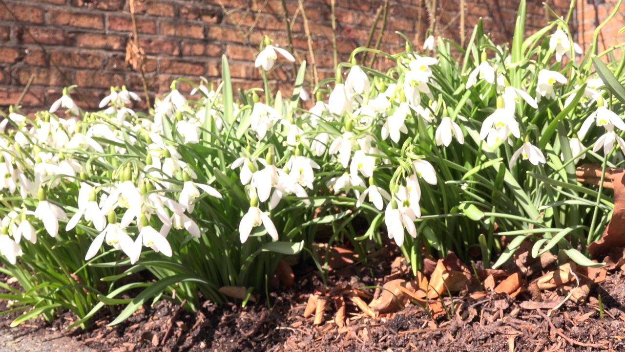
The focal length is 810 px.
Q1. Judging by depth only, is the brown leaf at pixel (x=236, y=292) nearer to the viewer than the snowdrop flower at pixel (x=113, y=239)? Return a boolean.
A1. False

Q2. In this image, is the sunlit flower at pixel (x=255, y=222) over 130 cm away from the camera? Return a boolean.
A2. False

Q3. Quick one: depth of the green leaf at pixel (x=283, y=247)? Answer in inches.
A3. About 25.0 in

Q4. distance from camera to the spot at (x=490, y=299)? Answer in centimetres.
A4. About 61.1 cm

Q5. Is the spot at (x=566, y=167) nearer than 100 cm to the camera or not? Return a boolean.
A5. True

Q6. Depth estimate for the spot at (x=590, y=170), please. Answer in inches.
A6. About 24.6 in

